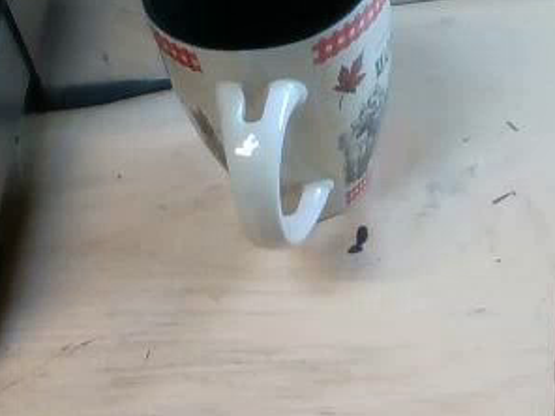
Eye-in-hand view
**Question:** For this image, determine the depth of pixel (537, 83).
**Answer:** 0.463 m

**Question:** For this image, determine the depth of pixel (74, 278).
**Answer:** 0.434 m

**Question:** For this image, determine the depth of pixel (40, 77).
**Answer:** 0.497 m

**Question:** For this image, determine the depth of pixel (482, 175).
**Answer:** 0.435 m

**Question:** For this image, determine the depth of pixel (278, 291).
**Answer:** 0.413 m

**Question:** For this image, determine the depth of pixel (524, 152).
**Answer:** 0.439 m

